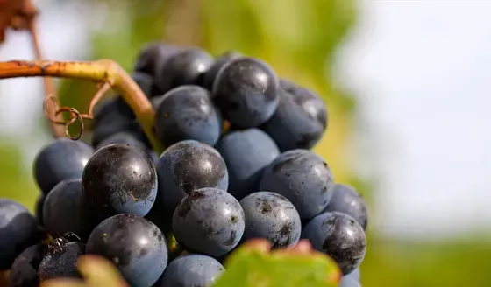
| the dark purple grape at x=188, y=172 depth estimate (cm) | 17.3 |
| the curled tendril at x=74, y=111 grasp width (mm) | 10 |
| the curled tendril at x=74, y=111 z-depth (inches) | 6.9 |
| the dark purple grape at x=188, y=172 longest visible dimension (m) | 0.014 |
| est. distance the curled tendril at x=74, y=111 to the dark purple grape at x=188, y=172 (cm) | 2.6 |
